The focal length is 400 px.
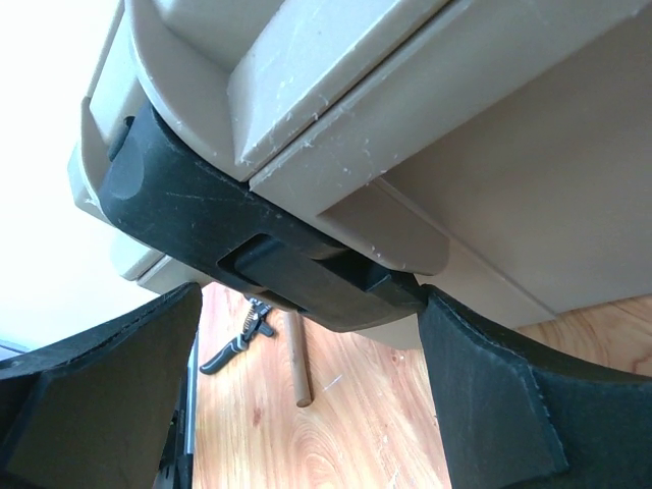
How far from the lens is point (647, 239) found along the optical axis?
13.1 cm

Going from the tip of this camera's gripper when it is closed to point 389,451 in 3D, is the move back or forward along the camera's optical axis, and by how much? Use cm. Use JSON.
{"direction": "forward", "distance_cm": 8.6}

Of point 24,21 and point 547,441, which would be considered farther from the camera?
point 24,21

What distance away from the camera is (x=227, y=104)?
9.2cm

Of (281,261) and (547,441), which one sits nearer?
(547,441)

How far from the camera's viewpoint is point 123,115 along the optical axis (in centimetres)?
11.0

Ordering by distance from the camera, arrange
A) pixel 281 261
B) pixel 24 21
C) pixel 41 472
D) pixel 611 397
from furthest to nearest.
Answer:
pixel 24 21 > pixel 281 261 > pixel 41 472 > pixel 611 397

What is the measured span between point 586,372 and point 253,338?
409mm

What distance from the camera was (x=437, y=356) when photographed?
0.399 feet

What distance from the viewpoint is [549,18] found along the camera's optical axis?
0.177 ft

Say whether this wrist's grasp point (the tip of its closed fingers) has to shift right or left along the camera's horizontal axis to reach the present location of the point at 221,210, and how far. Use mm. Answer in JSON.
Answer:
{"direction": "left", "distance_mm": 18}

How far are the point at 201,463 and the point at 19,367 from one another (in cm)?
39.9

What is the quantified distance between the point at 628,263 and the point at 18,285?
0.833m

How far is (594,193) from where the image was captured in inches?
4.47

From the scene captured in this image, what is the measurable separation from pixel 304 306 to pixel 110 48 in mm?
97

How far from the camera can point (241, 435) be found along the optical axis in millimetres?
371

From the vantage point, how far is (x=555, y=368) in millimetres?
72

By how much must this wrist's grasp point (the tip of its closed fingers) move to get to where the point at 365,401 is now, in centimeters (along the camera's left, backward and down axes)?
(-3.5, -12.1, 9.0)

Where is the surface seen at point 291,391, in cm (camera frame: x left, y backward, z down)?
(2.7, -34.2, 12.9)

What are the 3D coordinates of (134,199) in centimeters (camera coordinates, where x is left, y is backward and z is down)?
(4.7, -9.8, -1.1)

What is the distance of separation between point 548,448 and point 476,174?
72 mm

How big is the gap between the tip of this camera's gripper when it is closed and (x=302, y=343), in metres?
0.227

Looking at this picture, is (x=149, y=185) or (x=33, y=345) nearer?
(x=149, y=185)

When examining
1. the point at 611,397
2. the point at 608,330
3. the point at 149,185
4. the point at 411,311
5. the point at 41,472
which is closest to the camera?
the point at 611,397

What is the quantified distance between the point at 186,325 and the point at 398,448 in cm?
16.2

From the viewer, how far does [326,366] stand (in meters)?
0.322

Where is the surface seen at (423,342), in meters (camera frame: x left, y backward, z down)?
(-0.035, -0.139, 0.035)
